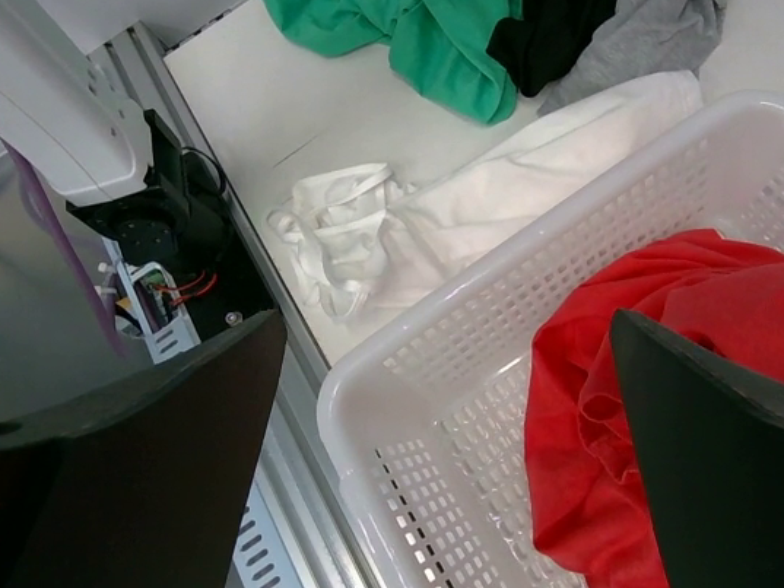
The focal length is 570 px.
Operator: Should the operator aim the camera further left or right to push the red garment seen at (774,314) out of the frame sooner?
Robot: Left.
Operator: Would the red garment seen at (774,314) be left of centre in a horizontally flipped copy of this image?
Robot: Yes.
